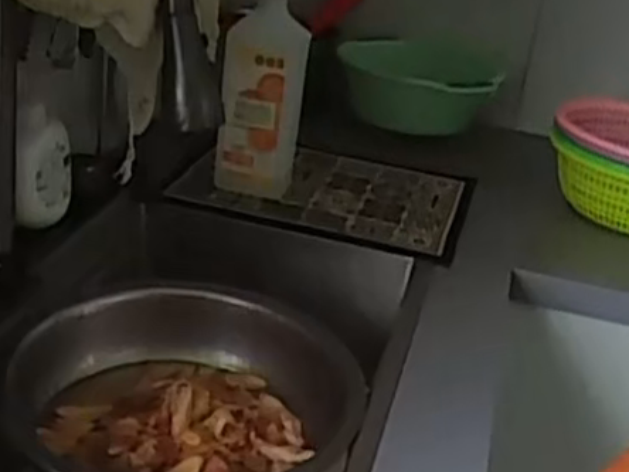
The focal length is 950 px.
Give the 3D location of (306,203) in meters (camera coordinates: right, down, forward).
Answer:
(-0.010, -0.042, 1.219)

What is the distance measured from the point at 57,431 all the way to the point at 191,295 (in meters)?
0.204

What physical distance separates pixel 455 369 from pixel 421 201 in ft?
0.738

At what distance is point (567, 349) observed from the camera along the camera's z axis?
1.190 m

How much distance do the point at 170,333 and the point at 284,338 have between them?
0.403 ft

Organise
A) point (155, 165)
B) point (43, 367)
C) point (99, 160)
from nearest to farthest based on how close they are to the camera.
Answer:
point (43, 367), point (99, 160), point (155, 165)

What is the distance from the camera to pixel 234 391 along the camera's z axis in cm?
100.1

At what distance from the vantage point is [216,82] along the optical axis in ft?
2.597

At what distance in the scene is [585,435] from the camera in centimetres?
127.0

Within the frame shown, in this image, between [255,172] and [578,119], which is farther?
[578,119]

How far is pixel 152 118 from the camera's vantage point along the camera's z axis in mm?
1164

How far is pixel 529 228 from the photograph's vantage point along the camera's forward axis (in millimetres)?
1393

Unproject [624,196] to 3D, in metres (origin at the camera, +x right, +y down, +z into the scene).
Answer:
(0.392, -0.050, 1.218)

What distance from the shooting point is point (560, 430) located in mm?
1251

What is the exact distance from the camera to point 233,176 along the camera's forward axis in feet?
4.000

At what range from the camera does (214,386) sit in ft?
3.254

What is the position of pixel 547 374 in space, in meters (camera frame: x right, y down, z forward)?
(0.293, 0.175, 1.204)

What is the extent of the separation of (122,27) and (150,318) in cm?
36.4

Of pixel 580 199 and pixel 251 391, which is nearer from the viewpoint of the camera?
pixel 251 391

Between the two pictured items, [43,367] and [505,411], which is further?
[505,411]

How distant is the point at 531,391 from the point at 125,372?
0.523m

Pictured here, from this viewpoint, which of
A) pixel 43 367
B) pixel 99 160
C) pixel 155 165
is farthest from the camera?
pixel 155 165

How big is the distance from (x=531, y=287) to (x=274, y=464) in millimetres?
414
